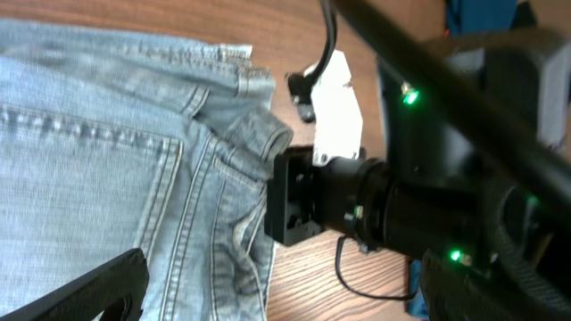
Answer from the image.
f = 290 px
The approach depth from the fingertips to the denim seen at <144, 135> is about 0.15 metres.
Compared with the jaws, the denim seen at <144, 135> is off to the left.
